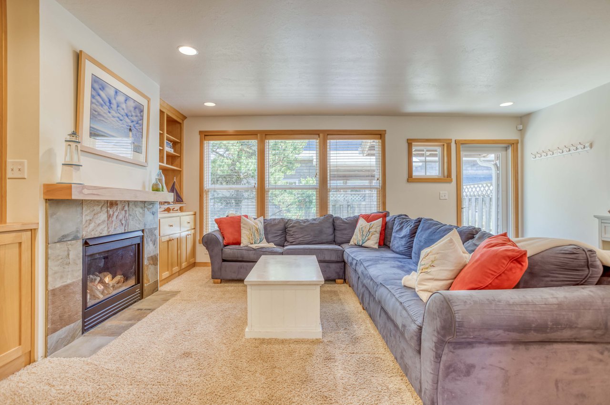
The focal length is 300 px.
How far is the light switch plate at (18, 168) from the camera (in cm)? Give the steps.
Endpoints: (7, 169), (27, 169)
Actual span ≈ 12.8 cm
Apparent span = 27 - 7 = 20 px
Depth = focal length * actual span / apparent span = 300 * 12.8 / 20 = 192.0 cm
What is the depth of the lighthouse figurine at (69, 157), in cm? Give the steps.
Endpoints: (72, 130), (70, 183)
Actual span ≈ 36.8 cm
Apparent span = sqrt((72 - 70)^2 + (183 - 130)^2) = 53 px
Depth = focal length * actual span / apparent span = 300 * 36.8 / 53 = 208.3 cm
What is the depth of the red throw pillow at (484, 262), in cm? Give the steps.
Endpoints: (449, 289), (526, 251)
Actual span ≈ 40.3 cm
Apparent span = sqrt((526 - 449)^2 + (289 - 251)^2) = 86 px
Depth = focal length * actual span / apparent span = 300 * 40.3 / 86 = 140.6 cm
